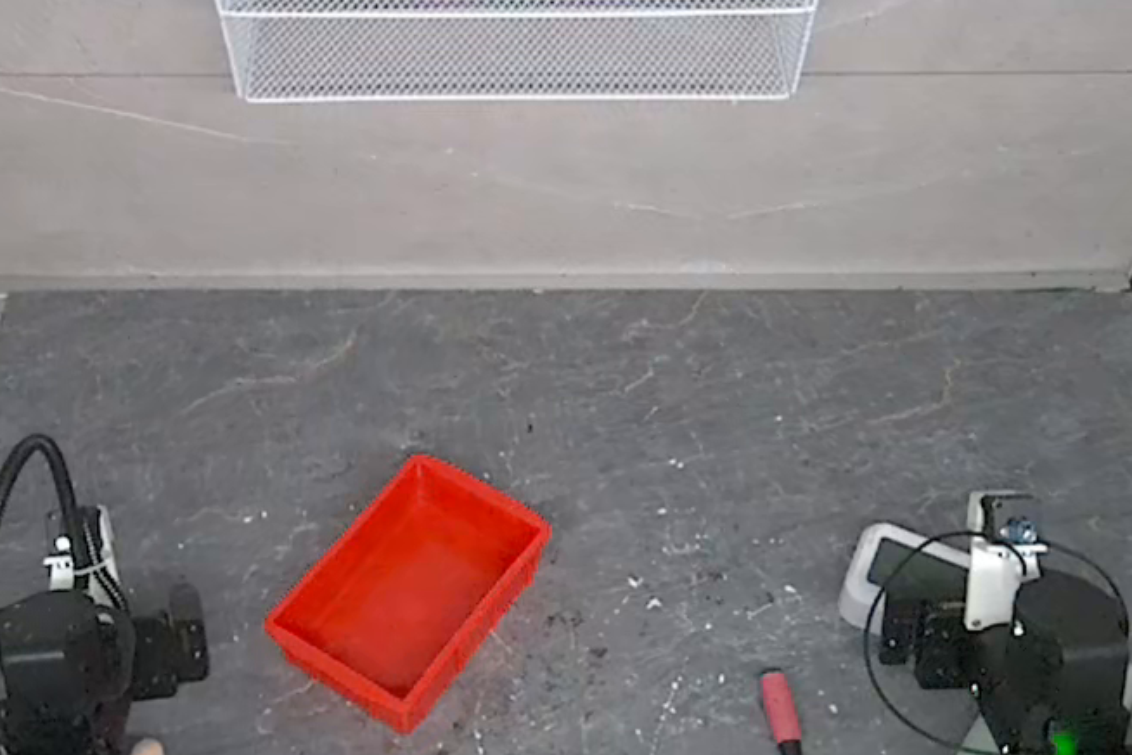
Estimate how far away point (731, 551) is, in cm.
104.4
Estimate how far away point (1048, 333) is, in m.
1.208
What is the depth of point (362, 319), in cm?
121.3
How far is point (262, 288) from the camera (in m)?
1.245
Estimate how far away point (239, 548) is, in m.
1.049
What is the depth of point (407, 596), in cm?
101.8
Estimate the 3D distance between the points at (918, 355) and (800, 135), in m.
0.238
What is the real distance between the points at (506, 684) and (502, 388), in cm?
29.7
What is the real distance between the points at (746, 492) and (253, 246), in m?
0.541
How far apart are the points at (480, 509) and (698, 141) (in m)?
0.403
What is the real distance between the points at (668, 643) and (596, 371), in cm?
28.7
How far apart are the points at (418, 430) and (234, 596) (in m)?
0.220
